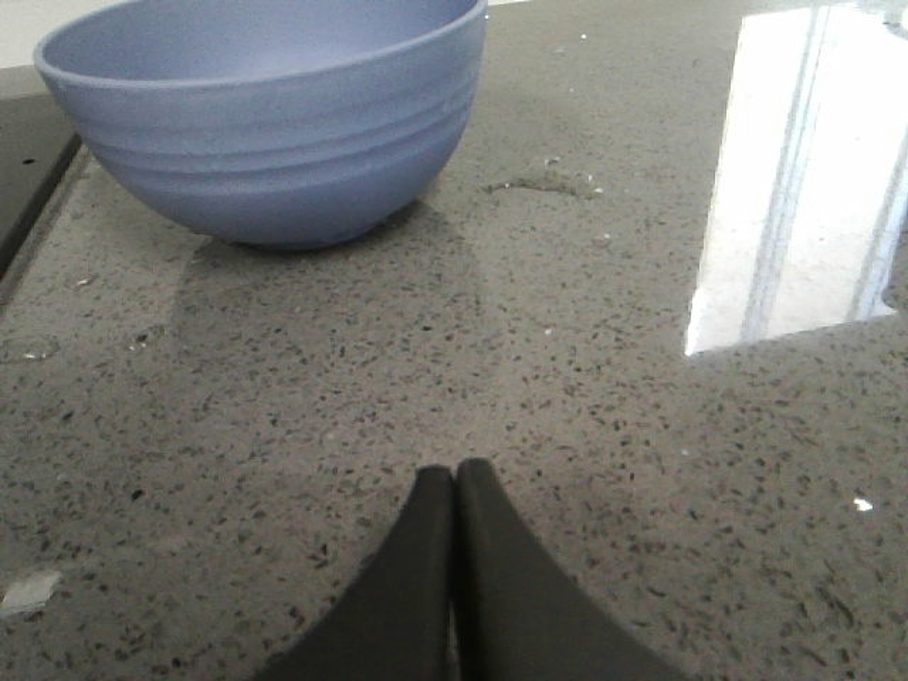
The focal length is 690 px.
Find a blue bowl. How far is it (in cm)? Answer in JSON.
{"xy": [271, 115], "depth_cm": 18.6}
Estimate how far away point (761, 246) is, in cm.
23.5
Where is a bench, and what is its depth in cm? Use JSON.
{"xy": [639, 470], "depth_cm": 16.2}
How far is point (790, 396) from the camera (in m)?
0.18
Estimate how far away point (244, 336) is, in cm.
21.4
